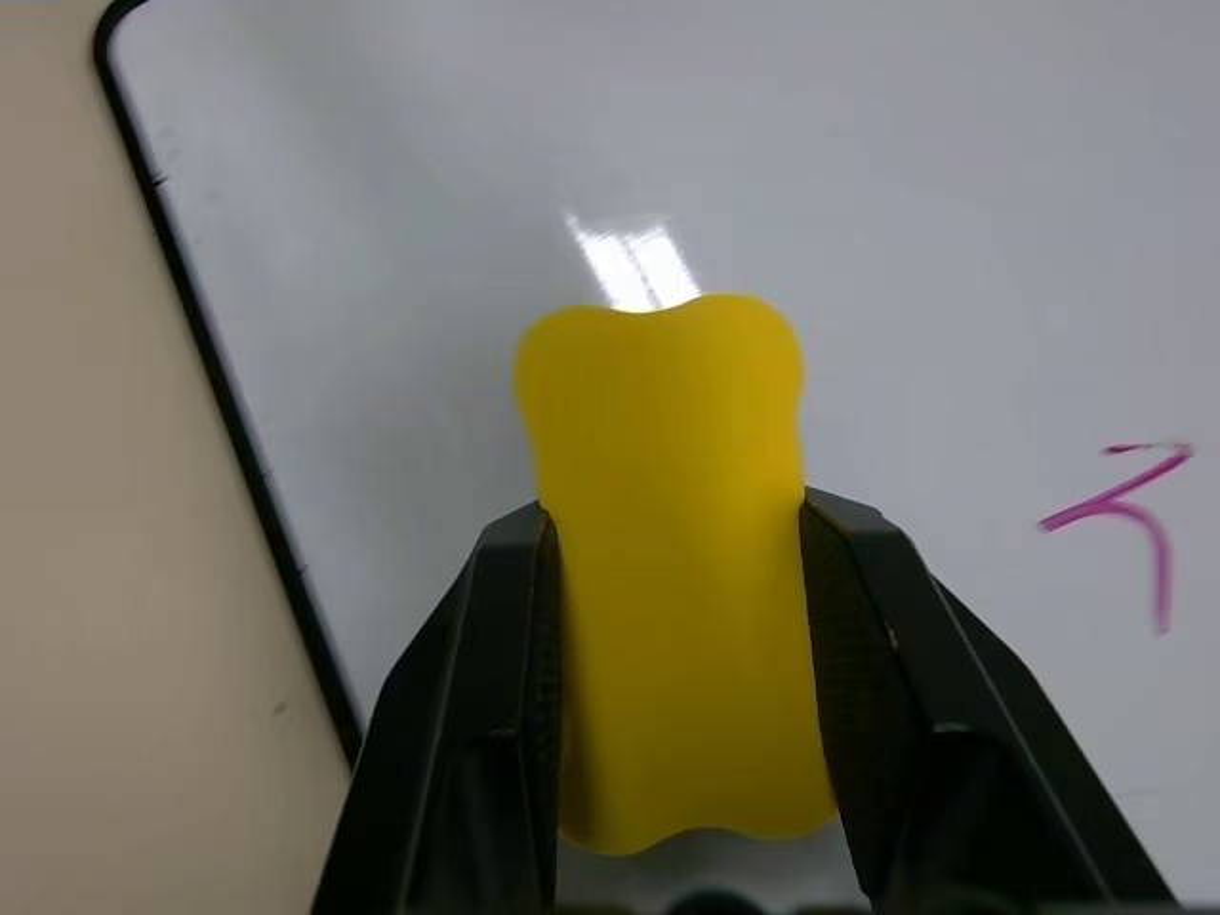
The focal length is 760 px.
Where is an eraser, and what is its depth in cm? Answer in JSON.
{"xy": [664, 422], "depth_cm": 9.2}
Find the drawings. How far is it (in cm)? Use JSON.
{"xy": [1112, 506], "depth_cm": 11.3}
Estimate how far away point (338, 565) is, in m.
0.12
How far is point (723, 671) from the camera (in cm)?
8.5
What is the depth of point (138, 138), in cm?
13.7
